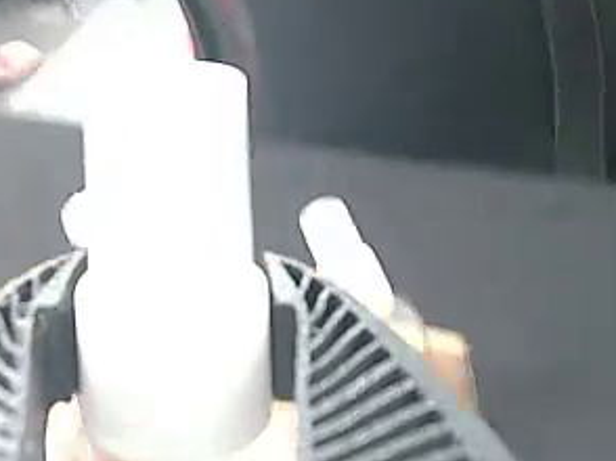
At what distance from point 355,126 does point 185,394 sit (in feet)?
2.165

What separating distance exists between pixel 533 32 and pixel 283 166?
0.699 feet

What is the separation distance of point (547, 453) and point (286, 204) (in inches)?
7.43

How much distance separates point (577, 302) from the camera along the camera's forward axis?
17.44 inches

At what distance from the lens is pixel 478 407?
16.56 inches

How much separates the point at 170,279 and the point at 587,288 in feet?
1.180

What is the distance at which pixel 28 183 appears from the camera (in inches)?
23.15

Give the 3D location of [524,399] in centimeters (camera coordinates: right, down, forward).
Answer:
(8.9, 6.9, 41.9)

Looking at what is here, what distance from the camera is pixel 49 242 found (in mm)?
548

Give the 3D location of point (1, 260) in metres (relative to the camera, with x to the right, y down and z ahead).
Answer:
(-0.180, 0.019, 0.548)

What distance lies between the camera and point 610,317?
435 millimetres

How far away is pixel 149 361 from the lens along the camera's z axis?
117 millimetres

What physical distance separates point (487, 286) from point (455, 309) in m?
0.019

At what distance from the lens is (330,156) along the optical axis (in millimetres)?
538

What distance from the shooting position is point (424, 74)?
2.310 ft

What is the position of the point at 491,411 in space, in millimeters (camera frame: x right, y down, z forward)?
(75, 74, 419)

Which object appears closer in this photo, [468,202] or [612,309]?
[612,309]

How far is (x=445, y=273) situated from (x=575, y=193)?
0.077 m

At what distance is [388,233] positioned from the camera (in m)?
0.492
